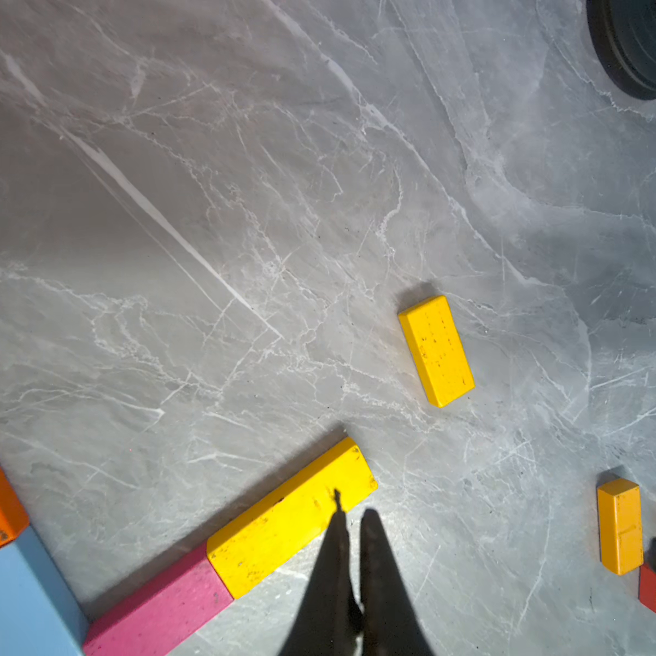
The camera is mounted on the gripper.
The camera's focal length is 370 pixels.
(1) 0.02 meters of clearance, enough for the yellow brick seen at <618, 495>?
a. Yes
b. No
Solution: b
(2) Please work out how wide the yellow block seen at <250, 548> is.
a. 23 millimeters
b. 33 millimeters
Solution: b
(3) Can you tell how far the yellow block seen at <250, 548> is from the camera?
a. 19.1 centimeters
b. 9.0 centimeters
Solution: a
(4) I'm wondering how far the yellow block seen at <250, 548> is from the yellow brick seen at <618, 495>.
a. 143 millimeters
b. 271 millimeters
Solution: b
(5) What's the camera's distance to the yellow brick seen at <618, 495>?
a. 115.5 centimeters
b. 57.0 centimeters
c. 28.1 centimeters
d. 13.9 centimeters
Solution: c
